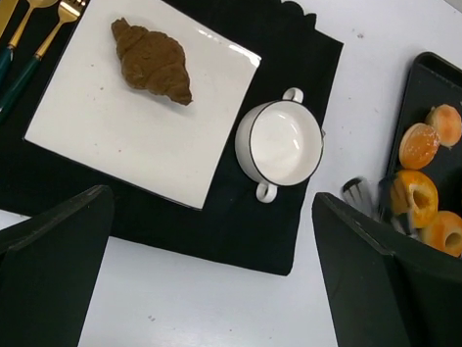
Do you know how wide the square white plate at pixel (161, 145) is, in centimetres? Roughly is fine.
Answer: ~21 centimetres
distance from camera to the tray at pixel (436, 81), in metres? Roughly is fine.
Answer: ~0.66 metres
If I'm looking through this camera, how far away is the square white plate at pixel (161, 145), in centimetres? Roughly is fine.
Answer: ~45 centimetres
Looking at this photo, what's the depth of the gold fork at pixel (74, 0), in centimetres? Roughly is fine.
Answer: ~42 centimetres
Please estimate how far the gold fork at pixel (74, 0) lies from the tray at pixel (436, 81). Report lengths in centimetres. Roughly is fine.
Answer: ~58 centimetres
